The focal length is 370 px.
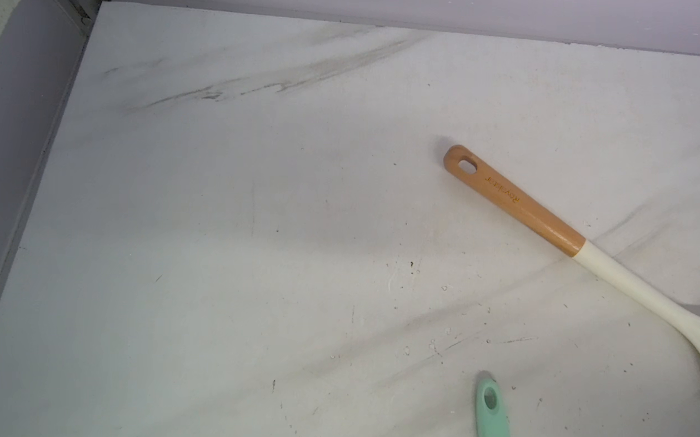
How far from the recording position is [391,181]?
314 millimetres

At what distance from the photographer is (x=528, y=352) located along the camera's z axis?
10.11 inches

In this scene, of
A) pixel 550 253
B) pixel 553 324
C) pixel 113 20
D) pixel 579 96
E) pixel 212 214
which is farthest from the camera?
pixel 113 20

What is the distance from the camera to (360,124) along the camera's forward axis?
13.20 inches

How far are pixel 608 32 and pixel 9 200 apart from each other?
543mm

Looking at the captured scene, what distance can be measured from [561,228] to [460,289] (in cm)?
9.0

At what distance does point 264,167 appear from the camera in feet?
1.066

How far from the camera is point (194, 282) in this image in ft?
0.961

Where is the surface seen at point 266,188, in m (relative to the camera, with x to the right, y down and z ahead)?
(-0.065, -0.021, 0.318)

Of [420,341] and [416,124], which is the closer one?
[420,341]

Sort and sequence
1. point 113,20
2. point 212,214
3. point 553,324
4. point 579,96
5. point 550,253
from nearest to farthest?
point 553,324 → point 550,253 → point 212,214 → point 579,96 → point 113,20

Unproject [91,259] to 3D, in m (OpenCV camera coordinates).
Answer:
(-0.190, 0.030, 0.305)

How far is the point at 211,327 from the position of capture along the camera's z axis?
0.918 ft

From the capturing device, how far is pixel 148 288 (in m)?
0.294

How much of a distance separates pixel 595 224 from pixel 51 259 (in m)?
0.425

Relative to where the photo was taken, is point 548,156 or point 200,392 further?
point 548,156

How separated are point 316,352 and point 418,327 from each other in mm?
76

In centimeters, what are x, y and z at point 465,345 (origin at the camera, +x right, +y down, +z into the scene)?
(8.6, 8.8, 26.2)

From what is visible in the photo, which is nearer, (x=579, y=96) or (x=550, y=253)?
(x=550, y=253)

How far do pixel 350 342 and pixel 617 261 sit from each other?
22.2 centimetres

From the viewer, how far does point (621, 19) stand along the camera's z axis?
1.146 feet

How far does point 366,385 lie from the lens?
0.257 metres

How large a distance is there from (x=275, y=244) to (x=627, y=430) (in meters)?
0.288
